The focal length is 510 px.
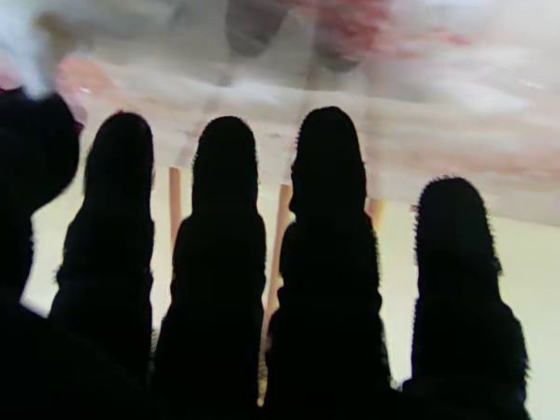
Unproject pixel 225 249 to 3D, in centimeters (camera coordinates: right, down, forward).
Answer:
(-1.1, 0.8, 10.6)

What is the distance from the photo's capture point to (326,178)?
0.115 m

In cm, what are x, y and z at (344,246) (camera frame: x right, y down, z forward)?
(1.3, 0.7, 11.2)

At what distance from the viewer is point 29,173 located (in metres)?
0.073

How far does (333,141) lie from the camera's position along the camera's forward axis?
4.65 inches

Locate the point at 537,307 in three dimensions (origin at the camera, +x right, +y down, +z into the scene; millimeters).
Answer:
(154, 57, 353)

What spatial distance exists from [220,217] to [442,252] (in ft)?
0.174

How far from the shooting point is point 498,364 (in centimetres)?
11.7

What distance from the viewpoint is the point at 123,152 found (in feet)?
0.371

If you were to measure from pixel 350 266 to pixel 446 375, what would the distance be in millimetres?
30

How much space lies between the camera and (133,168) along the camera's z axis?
4.47 inches

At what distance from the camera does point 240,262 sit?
107 millimetres

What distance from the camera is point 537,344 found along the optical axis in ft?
1.161

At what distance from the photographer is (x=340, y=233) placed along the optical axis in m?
0.113
